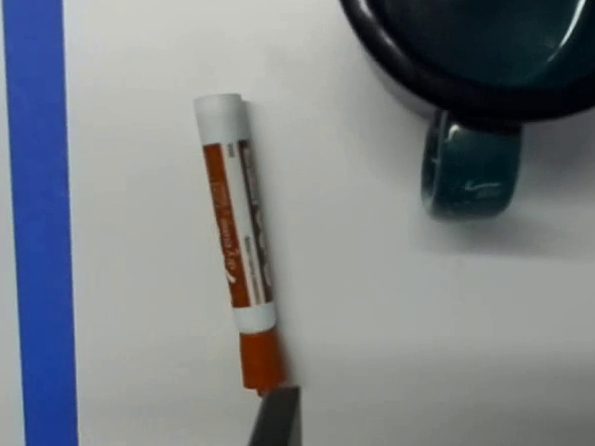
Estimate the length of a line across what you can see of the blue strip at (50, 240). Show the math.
Real size ≈ 2.3 cm
Opposite edges: (15, 242), (70, 240)
Size in pixels = √((70 − 15)² + (242 − 240)²) = 55 px
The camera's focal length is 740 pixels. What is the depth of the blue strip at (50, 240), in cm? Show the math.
Distance = focal length × real size ÷ size in pixels = 740 × 2.3 ÷ 55 = 30.9 cm
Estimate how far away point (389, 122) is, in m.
0.29
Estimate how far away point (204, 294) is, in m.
0.31
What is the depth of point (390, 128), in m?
0.29
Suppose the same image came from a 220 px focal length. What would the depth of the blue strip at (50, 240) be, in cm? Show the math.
Distance = focal length × real size ÷ size in pixels = 220 × 2.3 ÷ 55 = 9.2 cm
